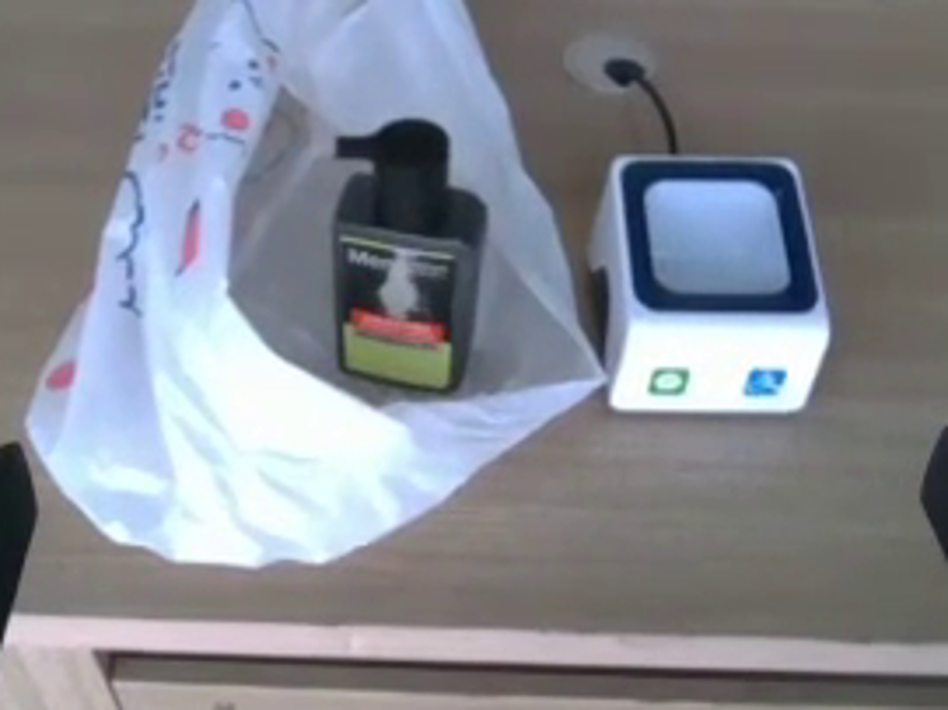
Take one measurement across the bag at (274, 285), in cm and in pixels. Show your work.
True size ≈ 23.2 cm
Endpoints: (175, 40), (376, 536)
Size in pixels = sqrt((376 - 175)^2 + (536 - 40)^2) = 535 px
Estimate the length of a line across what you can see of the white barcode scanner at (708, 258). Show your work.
True size ≈ 12.1 cm
Endpoints: (708, 159), (708, 410)
Size in pixels = 410 - 159 = 251 px
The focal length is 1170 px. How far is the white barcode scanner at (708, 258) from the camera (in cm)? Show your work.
Distance = focal length * true size / size in pixels = 1170 * 12.1 / 251 = 56.4 cm
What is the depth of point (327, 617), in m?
0.484
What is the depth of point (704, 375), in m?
0.525
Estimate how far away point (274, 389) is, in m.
0.408
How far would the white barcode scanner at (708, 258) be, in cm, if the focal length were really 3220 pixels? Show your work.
Distance = focal length * true size / size in pixels = 3220 * 12.1 / 251 = 155.2 cm
